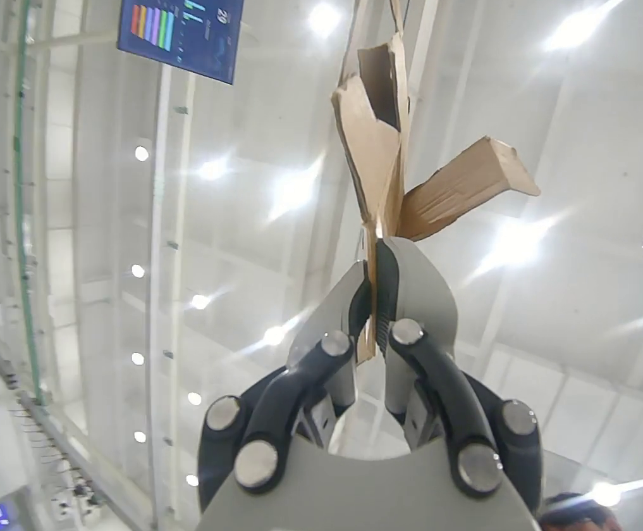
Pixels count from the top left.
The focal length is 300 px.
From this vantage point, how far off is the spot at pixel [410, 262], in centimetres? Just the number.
10
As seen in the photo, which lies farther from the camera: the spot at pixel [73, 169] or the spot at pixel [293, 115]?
spot at pixel [73, 169]
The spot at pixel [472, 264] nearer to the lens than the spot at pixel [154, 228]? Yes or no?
Yes
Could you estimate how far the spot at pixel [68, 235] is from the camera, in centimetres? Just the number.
529
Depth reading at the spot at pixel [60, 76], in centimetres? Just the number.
434
